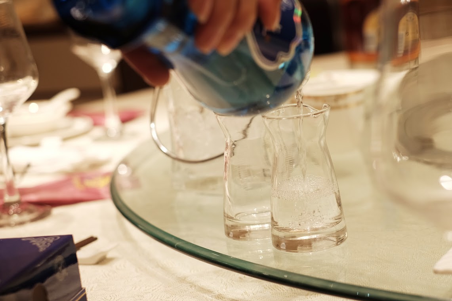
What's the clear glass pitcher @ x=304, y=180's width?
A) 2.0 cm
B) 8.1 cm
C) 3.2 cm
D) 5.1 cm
D)

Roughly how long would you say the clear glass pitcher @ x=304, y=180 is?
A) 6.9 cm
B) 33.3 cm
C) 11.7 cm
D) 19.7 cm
C)

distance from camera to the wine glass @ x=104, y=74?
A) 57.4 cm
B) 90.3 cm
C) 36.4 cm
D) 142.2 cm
D)

